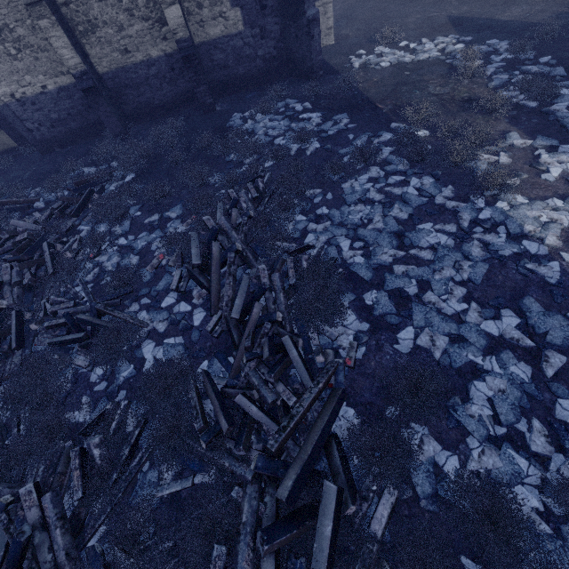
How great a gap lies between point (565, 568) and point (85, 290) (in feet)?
34.7

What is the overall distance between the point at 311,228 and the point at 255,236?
5.11 feet

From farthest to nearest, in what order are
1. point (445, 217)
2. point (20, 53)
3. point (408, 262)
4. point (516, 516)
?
point (20, 53) → point (445, 217) → point (408, 262) → point (516, 516)

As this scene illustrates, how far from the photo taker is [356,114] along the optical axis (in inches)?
422

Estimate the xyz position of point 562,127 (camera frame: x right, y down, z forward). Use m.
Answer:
(8.01, -4.52, 8.20)

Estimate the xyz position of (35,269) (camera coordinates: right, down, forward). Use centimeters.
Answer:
(-740, -44, 844)

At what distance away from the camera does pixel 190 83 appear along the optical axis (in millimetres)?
13164

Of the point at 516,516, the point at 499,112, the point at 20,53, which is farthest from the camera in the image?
the point at 20,53

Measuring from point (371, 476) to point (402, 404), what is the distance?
3.97 ft

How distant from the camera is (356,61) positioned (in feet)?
43.2

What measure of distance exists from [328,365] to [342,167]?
611cm

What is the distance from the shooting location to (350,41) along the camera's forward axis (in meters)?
14.9

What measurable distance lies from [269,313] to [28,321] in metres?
6.81

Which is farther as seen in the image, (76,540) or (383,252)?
(383,252)

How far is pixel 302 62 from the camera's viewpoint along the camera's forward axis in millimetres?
12758

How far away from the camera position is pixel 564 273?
5.78 meters

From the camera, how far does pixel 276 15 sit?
39.3 ft

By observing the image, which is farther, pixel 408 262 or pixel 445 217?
pixel 445 217

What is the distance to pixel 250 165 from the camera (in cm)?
938

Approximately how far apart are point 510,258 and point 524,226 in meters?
0.97

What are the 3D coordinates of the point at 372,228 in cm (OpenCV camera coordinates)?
(228, -143, 733)

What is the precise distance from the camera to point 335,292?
20.9 ft

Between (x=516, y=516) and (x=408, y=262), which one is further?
(x=408, y=262)
